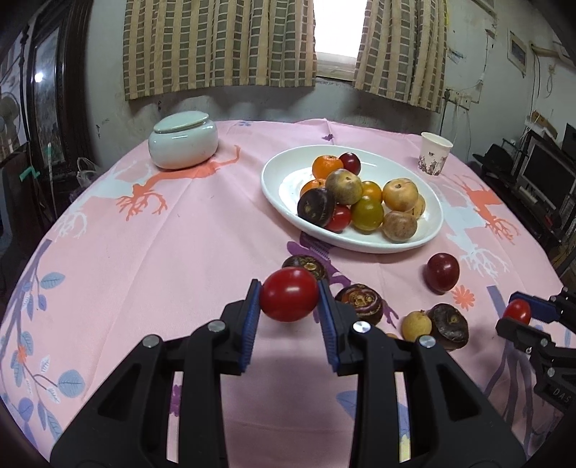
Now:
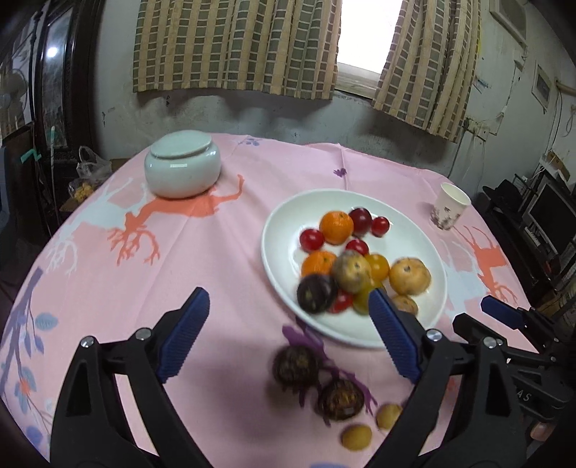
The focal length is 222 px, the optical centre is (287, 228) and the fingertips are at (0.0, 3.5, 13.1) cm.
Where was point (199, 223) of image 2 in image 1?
[202, 181]
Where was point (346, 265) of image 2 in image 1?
[338, 178]
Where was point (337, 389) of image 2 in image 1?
[351, 291]
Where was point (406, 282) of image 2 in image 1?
[400, 196]
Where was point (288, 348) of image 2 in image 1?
[295, 257]
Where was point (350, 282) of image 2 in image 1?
[344, 190]
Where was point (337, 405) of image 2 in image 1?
[354, 306]
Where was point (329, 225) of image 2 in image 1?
[320, 165]
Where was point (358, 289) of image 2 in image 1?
[353, 198]
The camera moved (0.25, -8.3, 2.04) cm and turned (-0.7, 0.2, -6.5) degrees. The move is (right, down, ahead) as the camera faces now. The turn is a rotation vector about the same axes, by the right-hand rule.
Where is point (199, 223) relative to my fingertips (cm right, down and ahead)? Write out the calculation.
In image 1: (202, 181)
Lens distortion: too large to triangulate
Estimated depth ≈ 29.3 cm
Right of the camera ≈ -12.4 cm
Down from the camera ≈ -0.7 cm
From the fingertips = (right, down, depth) − fingertips = (-12.4, -0.7, 29.3) − (0.0, 3.5, 13.1) = (-12.4, -4.2, 16.2) cm
Between the fingers? no
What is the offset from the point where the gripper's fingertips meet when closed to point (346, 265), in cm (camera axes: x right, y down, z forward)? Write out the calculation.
In image 1: (338, 178)
Lens distortion: small
With the camera's turn undone = (338, 178) rotated by (0.7, -0.2, 6.5) degrees = (343, 181)
Parallax in y = 181 − 265 = -84 px
Pixels from centre = 181 − 228 = -47 px
Depth = (focal length × move down − pixels from centre × move ahead) ÷ parallax = (222 × (-8.3) − (-47) × 2.04) ÷ (-84) = (-1842.6 − (-95.88)) ÷ (-84) = -1746.72 ÷ (-84) = 20.8 cm
Right of the camera ≈ 5.7 cm
Down from the camera ≈ 3.6 cm
From the fingertips = (right, down, depth) − fingertips = (5.7, 3.6, 20.8) − (0.0, 3.5, 13.1) = (5.7, 0.1, 7.7) cm
Between the fingers? no
